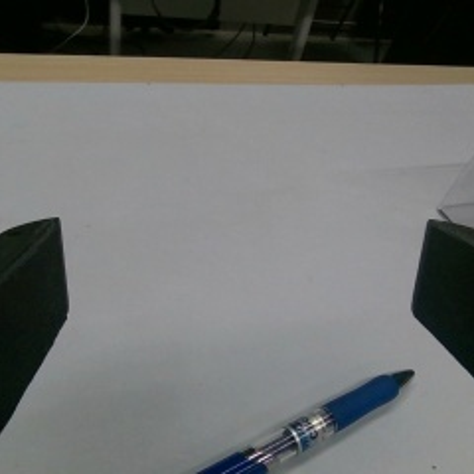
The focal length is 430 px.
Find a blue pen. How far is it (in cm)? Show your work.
Location: (318, 425)
Endpoints: (302, 417), (317, 444)
Apparent size = √((317 − 302)² + (444 − 417)²) = 31 px
True size ≈ 1.2 cm
Distance from the camera = focal length × true size ÷ apparent size = 430 × 1.2 ÷ 31 = 16.6 cm
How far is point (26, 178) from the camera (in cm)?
26.7
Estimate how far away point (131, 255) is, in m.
0.237
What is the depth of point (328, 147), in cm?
35.1
